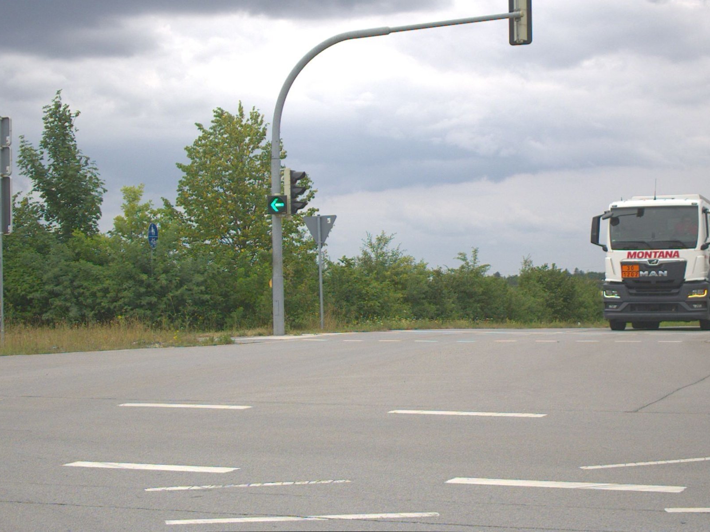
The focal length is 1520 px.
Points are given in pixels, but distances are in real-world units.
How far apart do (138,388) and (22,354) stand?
687 centimetres

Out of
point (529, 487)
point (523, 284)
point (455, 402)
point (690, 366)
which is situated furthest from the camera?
point (523, 284)

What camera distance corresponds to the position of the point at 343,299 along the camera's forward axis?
38395 mm

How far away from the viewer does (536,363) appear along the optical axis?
20027mm

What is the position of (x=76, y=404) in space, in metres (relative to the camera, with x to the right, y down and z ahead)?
(-2.80, 1.38, 15.20)

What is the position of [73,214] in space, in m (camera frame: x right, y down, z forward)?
(-6.62, -1.21, 35.72)

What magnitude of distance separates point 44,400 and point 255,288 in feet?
61.4

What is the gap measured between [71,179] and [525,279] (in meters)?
29.1

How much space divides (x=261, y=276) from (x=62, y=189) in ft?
17.8

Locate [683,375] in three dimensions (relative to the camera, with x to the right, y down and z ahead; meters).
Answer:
(3.87, 1.29, 18.01)

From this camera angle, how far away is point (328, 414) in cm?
1415

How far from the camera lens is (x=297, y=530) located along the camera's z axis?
820 centimetres

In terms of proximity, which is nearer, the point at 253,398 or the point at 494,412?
the point at 494,412

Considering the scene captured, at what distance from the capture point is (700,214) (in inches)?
1399

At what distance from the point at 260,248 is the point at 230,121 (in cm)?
314

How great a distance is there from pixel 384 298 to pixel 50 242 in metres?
9.33

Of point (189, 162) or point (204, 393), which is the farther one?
point (189, 162)

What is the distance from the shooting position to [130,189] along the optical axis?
114 ft

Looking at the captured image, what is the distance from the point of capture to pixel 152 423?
13518 millimetres

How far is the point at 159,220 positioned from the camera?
116 feet

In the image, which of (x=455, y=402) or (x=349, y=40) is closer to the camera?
(x=455, y=402)

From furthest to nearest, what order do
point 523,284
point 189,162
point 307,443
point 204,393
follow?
1. point 523,284
2. point 189,162
3. point 204,393
4. point 307,443

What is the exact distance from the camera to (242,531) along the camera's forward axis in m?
8.20
